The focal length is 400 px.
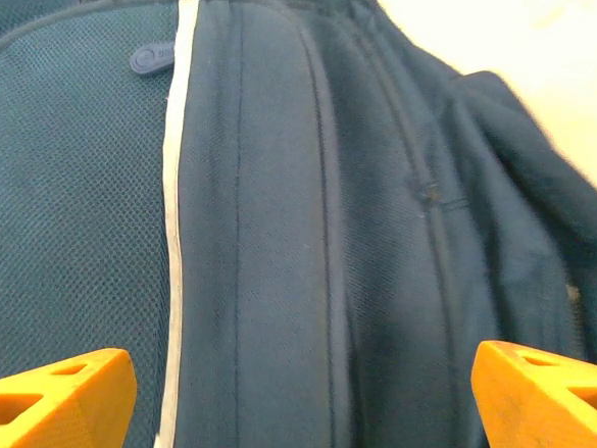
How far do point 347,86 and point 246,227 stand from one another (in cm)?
6.8

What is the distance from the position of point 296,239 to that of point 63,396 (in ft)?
0.247

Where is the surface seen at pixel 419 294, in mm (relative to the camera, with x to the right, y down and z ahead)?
(39, 22, 127)

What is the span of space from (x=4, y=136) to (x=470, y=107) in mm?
188

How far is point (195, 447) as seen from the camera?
11.4 centimetres

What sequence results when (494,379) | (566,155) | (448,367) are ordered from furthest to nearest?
(566,155) → (448,367) → (494,379)

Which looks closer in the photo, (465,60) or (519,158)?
(519,158)

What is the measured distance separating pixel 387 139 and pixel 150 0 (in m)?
0.124

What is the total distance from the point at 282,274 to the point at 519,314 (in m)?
0.080

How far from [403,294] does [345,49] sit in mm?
98

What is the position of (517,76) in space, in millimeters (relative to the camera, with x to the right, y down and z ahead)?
(119, -80, 213)

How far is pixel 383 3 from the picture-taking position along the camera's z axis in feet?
0.822

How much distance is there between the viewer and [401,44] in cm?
15.8

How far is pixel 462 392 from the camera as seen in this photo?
4.83 inches

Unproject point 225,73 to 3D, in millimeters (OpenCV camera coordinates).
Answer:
(-29, -58, 153)

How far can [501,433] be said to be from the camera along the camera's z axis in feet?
0.273

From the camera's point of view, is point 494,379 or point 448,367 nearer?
point 494,379

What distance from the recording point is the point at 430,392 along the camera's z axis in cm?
12.3

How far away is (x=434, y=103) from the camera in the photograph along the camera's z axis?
0.152 metres

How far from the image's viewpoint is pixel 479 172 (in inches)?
5.62

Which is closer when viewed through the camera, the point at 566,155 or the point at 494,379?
the point at 494,379

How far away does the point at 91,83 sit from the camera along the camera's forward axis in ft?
0.542

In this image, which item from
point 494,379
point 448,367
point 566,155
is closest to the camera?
point 494,379
